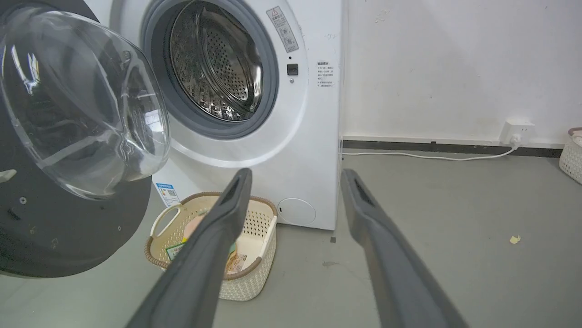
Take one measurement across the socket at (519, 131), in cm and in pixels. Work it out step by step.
Physical size: about 11.3 cm
Edge pixels: (502, 130), (534, 132)
Size in pixels = sqrt((534 - 502)^2 + (132 - 130)^2) = 32 px
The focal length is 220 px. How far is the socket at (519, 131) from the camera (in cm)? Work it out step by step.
Depth = focal length * physical size / size in pixels = 220 * 11.3 / 32 = 77.7 cm
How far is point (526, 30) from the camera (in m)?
0.688
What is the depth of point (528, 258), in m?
0.550
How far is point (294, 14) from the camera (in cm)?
38.6
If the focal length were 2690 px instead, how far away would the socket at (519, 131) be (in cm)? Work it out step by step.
Depth = focal length * physical size / size in pixels = 2690 * 11.3 / 32 = 949.9 cm
